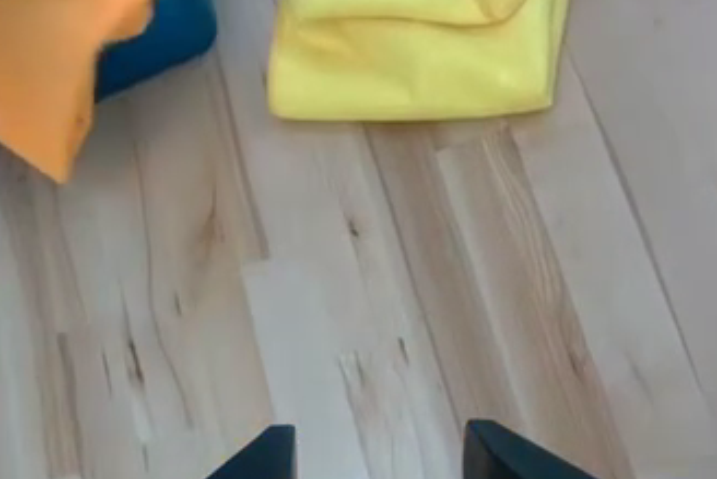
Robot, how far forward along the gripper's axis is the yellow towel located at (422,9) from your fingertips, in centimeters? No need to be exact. 33 cm
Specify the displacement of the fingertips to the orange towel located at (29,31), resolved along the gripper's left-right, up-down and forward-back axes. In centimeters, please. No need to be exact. 16 cm to the left; 8 cm up; 30 cm forward
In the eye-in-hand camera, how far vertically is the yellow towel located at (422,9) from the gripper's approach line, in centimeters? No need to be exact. 9 cm up
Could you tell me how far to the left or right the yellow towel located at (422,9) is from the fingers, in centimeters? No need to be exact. 5 cm to the right
